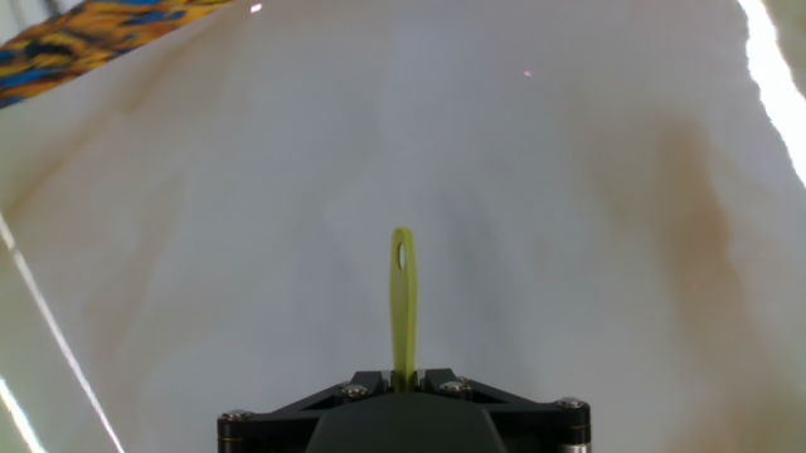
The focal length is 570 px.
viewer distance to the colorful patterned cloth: 317 mm
